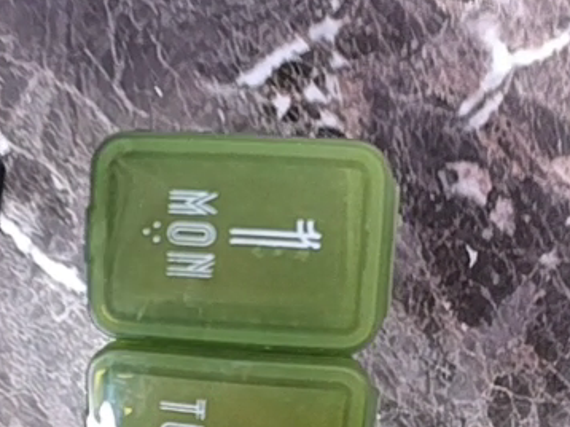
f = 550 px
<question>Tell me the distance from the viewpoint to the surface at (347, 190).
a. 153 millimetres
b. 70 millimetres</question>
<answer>b</answer>
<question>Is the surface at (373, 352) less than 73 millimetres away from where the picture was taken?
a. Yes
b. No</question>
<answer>b</answer>
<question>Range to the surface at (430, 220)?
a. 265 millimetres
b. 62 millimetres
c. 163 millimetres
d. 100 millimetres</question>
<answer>c</answer>
